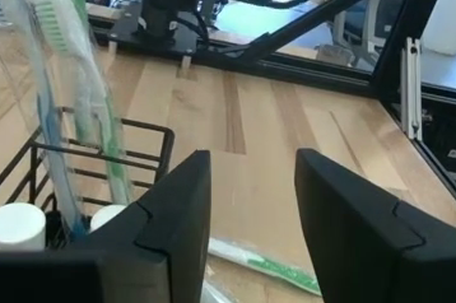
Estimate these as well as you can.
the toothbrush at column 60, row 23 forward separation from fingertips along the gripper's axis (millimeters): 76
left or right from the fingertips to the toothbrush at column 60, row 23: left
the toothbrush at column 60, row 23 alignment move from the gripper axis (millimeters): 78 left, 24 up
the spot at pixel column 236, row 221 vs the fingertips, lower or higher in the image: lower
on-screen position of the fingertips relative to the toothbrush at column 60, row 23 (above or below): below
